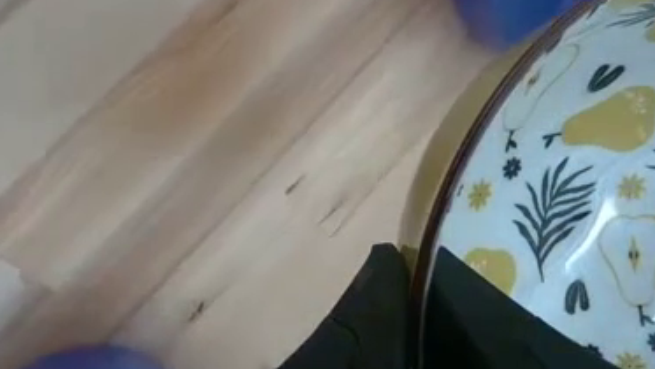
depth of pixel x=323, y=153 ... 28.1cm
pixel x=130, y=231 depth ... 24.7cm
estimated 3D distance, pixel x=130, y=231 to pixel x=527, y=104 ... 18.2cm
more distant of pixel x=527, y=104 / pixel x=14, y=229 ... pixel x=14, y=229
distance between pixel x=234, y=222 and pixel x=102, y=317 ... 6.8cm
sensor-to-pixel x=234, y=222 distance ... 26.8cm
